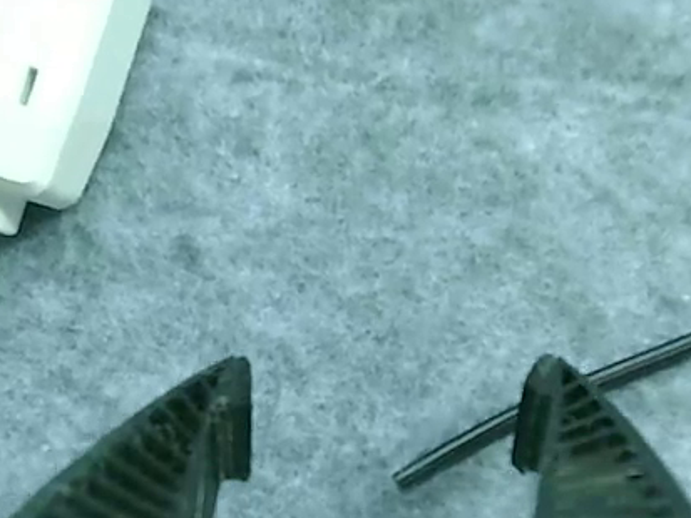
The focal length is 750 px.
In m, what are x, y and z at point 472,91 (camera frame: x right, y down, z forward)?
(0.023, -0.031, 0.139)

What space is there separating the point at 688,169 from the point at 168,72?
97mm

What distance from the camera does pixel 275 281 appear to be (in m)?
0.137

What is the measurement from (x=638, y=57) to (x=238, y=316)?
87mm

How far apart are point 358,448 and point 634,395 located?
0.160 feet

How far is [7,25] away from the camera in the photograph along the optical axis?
130 mm

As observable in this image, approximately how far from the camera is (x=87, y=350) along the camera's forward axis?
137 mm

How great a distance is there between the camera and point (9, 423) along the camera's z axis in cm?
13.6

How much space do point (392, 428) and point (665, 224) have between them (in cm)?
6.0

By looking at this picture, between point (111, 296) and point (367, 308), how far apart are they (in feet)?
0.154

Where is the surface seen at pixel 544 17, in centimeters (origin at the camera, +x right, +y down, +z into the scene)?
(3.7, -4.5, 14.0)

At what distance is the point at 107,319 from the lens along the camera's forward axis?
137 mm

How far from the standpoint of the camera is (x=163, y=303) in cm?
13.7

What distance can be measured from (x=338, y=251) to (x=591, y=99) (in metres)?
0.054

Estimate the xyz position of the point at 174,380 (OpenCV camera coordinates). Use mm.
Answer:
(-31, 22, 136)

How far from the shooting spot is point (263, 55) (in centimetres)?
14.2

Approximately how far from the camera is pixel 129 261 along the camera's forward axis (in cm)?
13.8

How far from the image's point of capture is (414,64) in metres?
0.140
